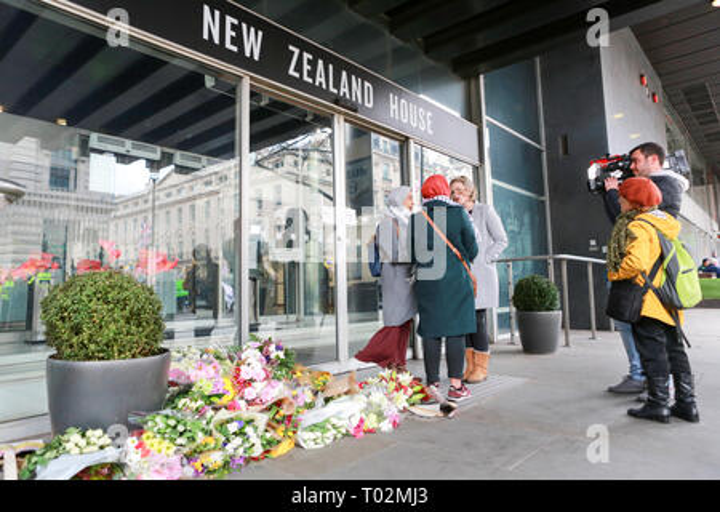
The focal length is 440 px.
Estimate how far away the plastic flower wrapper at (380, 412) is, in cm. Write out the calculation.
Edges: (380, 387), (380, 432)
Real size ≈ 22.6 cm
Size in the image = 432 - 387 = 45 px
Depth = focal length * real size / size in the image = 440 * 22.6 / 45 = 221.0 cm
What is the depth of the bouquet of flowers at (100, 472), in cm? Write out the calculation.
Edges: (75, 475), (123, 474)
Real size ≈ 17.3 cm
Size in the image = sqrt((123 - 75)^2 + (475 - 474)^2) = 48 px
Depth = focal length * real size / size in the image = 440 * 17.3 / 48 = 158.6 cm
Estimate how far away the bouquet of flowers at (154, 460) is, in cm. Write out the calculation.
Edges: (124, 458), (180, 459)
Real size ≈ 20.1 cm
Size in the image = sqrt((180 - 124)^2 + (459 - 458)^2) = 56 px
Depth = focal length * real size / size in the image = 440 * 20.1 / 56 = 157.9 cm
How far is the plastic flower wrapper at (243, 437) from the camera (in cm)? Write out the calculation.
Edges: (211, 427), (266, 427)
Real size ≈ 22.5 cm
Size in the image = 266 - 211 = 55 px
Depth = focal length * real size / size in the image = 440 * 22.5 / 55 = 180.0 cm
